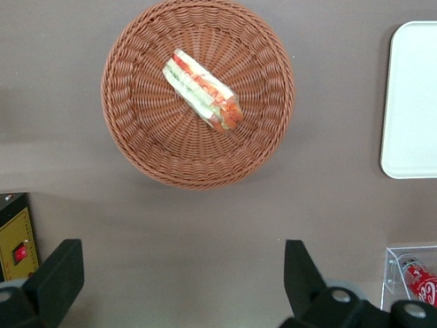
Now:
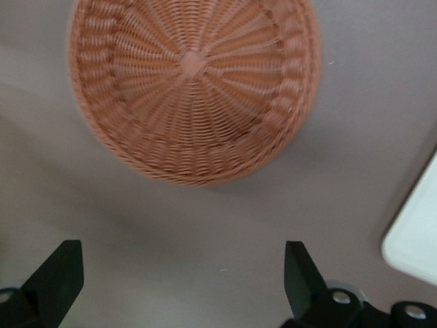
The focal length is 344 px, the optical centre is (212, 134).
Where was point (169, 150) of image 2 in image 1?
[206, 164]
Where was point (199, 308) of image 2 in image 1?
[272, 278]
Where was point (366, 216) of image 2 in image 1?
[362, 152]
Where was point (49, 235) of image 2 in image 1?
[131, 277]
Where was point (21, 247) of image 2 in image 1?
[111, 299]
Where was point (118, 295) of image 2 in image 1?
[205, 300]
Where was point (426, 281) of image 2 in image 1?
[421, 179]
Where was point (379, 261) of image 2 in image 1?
[384, 180]
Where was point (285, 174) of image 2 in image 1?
[294, 146]
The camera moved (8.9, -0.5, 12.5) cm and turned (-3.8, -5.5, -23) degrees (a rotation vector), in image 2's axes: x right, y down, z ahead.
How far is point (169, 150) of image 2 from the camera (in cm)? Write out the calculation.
Match in image 1: (206, 164)
Lens distortion: small
Without the rotation = (206, 164) rotated by (3.8, 5.5, 23) degrees = (231, 144)
Parallax in x = 231 - 169 = 62 px
Pixels from centre = 231 - 212 = 19 px
Depth = (focal length · move right - pixels from centre · move ahead) / parallax = (344 · 8.9 - 19 · 12.5) / 62 = (3061.6 - 237.5) / 62 = 2824.1 / 62 = 45.5 cm
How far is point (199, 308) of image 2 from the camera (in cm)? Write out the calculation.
Match in image 1: (272, 278)
Lens distortion: small
Without the rotation = (272, 278) rotated by (3.8, 5.5, 23) degrees = (247, 272)
Parallax in x = 247 - 199 = 48 px
Pixels from centre = 247 - 212 = 35 px
Depth = (focal length · move right - pixels from centre · move ahead) / parallax = (344 · 8.9 - 35 · 12.5) / 48 = (3061.6 - 437.5) / 48 = 2624.1 / 48 = 54.7 cm
